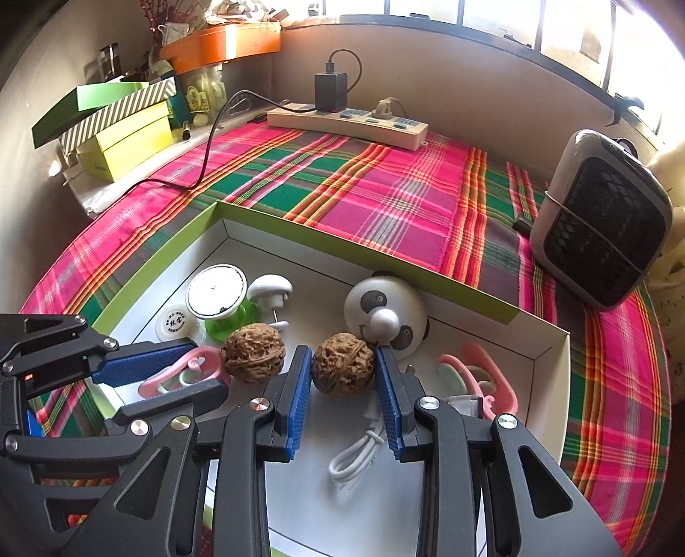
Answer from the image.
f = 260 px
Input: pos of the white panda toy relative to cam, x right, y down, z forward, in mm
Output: (21, 11, 123)
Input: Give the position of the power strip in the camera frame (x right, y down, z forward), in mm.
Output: (76, -205, 300)
